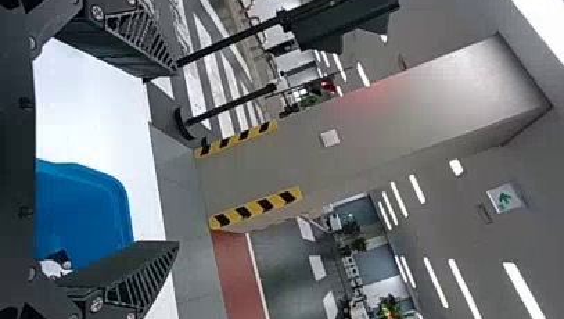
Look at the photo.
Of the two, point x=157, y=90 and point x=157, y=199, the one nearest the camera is point x=157, y=199.
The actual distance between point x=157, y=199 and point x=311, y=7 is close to 1.79 m.
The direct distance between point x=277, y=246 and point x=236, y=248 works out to 1.64 m.
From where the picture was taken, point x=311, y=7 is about 1.94 m away.
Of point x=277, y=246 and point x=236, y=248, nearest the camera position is point x=236, y=248.
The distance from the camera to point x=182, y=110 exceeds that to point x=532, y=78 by 0.65 m.
